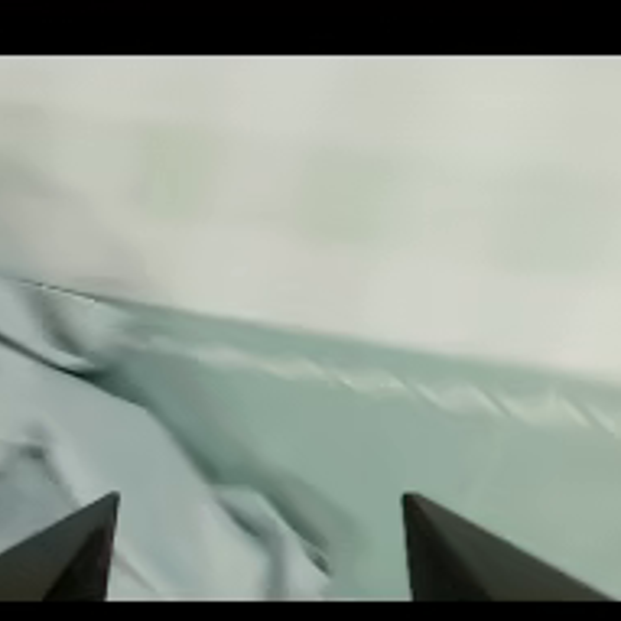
Seen from the camera, the point at <180, 264> lies at a depth of 342 millimetres.
The z-distance from the camera to the point at <258, 287> is 340 millimetres.
The point at <447, 196> has a depth from the camera of 312 millimetres.
The point at <434, 564> has a depth from the camera of 171 millimetres.
